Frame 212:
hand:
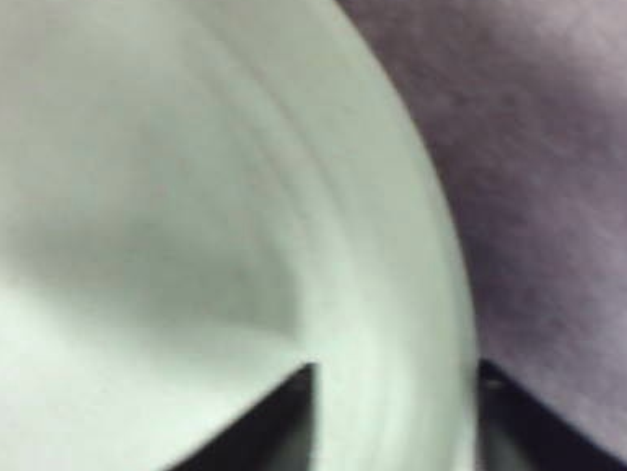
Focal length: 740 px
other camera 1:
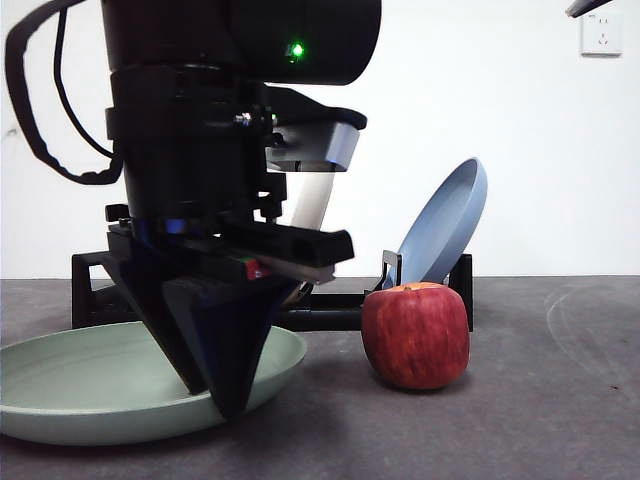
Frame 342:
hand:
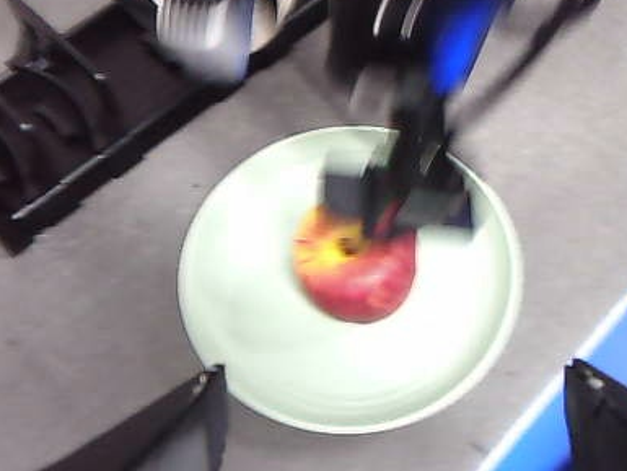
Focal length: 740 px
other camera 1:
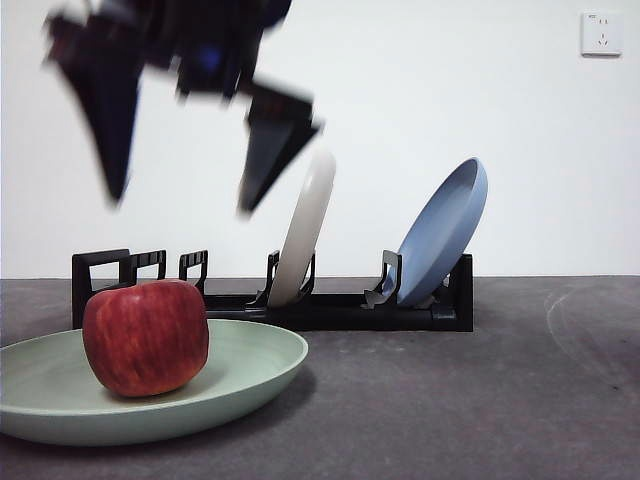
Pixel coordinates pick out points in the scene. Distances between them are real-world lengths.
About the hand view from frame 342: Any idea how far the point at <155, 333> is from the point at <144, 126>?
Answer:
I'd say 14.2 cm.
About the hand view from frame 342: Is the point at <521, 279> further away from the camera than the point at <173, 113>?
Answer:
No.
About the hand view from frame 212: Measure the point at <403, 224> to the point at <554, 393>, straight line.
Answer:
About 5.2 cm.
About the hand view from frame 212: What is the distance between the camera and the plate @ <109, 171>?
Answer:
Roughly 15.4 cm.
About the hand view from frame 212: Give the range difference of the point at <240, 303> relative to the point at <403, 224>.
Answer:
By about 2.2 cm.
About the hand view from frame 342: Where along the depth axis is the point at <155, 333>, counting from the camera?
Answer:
I'd say 46.3 cm.
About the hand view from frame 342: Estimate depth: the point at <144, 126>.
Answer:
Looks like 51.1 cm.
